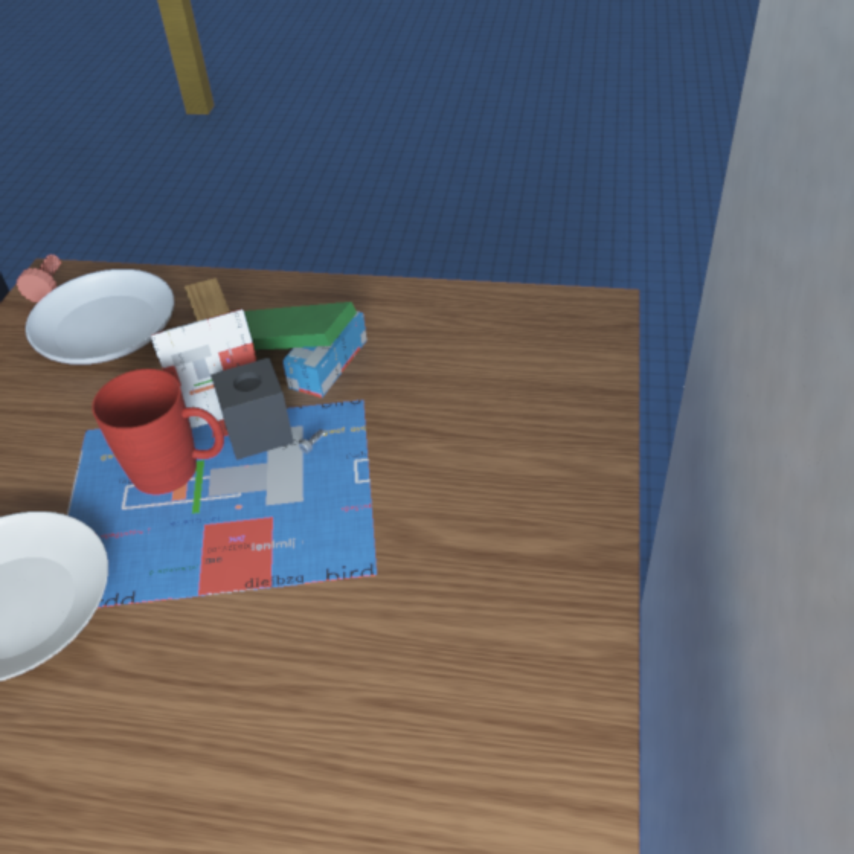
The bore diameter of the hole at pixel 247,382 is 1.2 inches.
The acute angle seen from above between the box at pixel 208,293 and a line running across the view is 68 deg.
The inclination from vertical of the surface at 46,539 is 63 deg.
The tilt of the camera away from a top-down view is 45 deg.
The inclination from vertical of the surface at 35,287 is 0 deg.
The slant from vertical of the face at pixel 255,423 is 0 deg.
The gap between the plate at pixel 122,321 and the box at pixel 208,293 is 0.8 inches.
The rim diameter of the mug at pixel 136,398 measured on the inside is 3.4 inches.
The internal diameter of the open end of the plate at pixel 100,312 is 7.2 inches.
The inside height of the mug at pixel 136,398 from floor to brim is 4.2 inches.
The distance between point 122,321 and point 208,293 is 4.6 inches.
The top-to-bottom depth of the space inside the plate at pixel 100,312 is 0.9 inches.
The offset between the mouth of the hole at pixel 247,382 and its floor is 0.3 inches.
